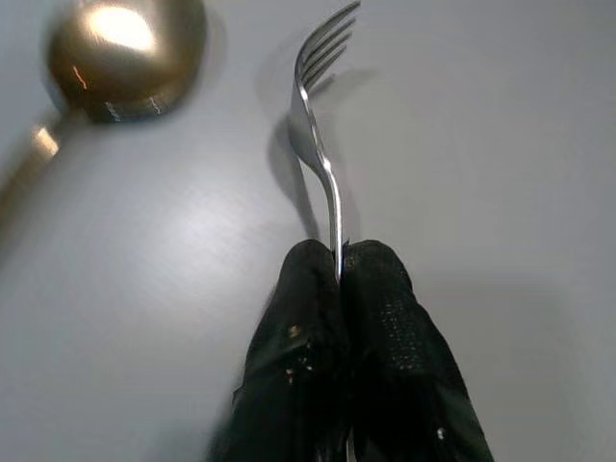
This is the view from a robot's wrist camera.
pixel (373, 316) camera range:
7.0 cm
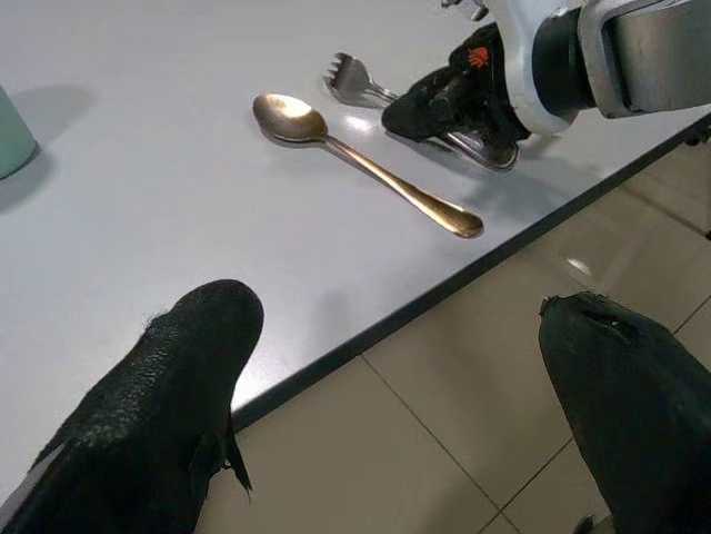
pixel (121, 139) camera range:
28.5 cm
